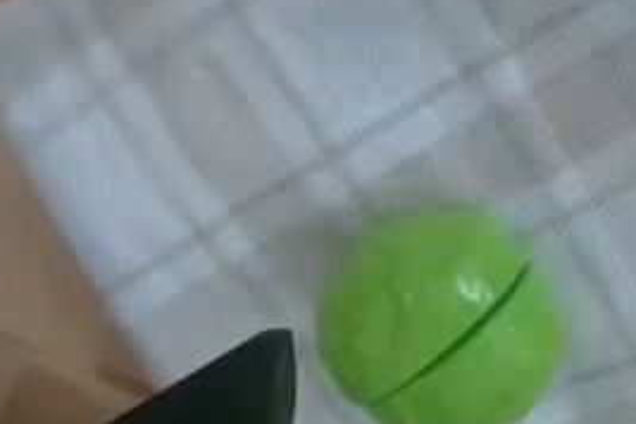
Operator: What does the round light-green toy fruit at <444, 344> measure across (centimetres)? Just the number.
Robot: 4.9
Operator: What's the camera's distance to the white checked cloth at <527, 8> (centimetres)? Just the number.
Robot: 16.4
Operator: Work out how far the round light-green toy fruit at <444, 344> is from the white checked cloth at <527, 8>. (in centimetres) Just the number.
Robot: 7.3
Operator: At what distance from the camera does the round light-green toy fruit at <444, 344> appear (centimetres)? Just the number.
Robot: 15.0
